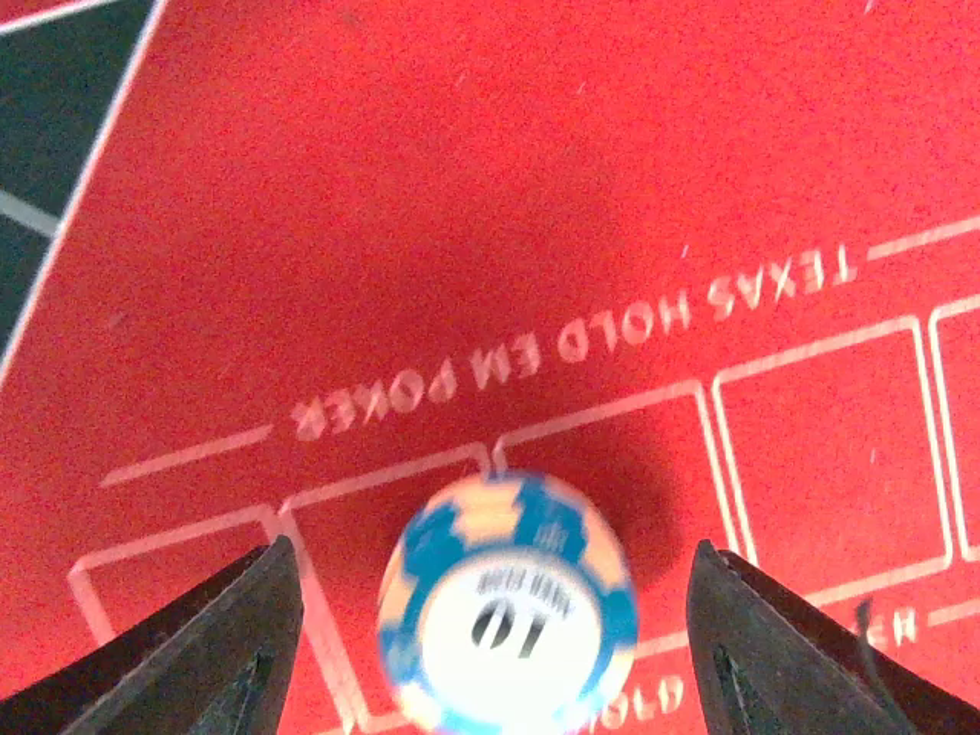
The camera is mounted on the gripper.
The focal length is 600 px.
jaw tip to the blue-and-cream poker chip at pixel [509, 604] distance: 0.7 cm
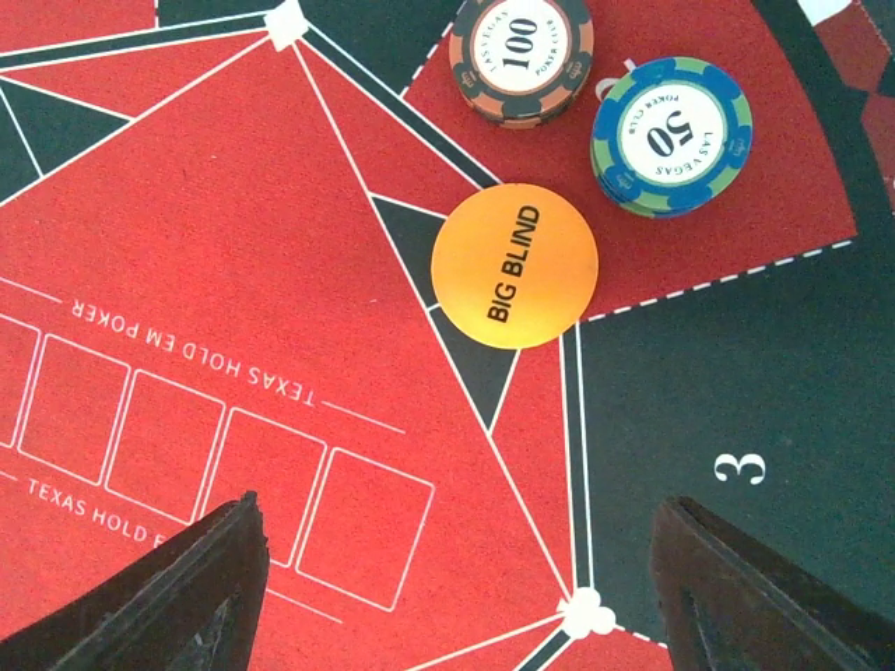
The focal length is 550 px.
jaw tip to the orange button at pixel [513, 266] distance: 8.5 cm
